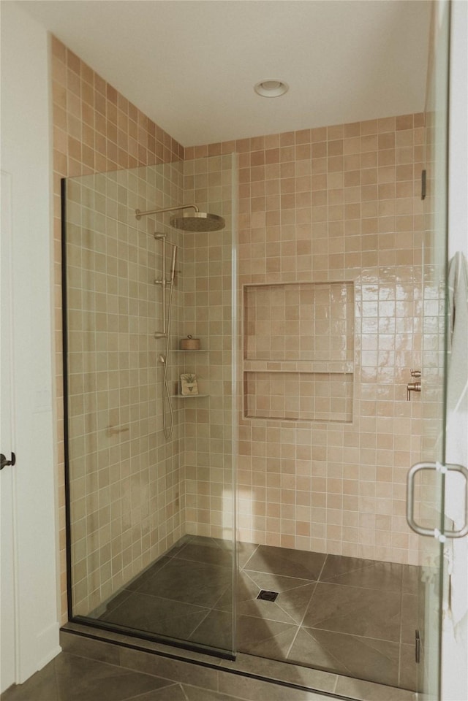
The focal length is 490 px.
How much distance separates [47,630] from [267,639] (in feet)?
3.30

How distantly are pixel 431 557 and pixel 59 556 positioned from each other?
5.80 ft

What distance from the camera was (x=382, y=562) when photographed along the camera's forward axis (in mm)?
3150

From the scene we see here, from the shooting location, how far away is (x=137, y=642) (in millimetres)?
2275

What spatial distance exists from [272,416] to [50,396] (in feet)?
5.58

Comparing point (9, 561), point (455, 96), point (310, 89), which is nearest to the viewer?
point (455, 96)

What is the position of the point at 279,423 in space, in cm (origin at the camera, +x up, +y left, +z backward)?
(-51, -32, -341)

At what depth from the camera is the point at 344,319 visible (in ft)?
11.0

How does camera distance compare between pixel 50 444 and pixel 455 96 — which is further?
pixel 50 444

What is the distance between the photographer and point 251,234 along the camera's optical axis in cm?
348

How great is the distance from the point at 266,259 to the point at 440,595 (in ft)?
8.78

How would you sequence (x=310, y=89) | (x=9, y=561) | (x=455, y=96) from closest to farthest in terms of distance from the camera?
(x=455, y=96) < (x=9, y=561) < (x=310, y=89)

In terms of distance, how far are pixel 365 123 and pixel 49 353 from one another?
248 centimetres

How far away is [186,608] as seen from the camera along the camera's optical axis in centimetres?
222

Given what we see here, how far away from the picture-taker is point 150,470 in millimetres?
2301

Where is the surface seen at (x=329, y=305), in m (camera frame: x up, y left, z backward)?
(0.31, -0.66, -3.39)

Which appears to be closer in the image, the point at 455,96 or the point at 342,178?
the point at 455,96

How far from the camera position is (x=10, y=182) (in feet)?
6.64

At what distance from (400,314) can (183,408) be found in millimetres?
1664

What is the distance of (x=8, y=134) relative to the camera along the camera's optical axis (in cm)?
202

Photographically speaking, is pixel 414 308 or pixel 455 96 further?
pixel 414 308

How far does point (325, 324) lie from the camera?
134 inches

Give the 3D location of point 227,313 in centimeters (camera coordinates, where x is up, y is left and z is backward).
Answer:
(16, 3, -215)
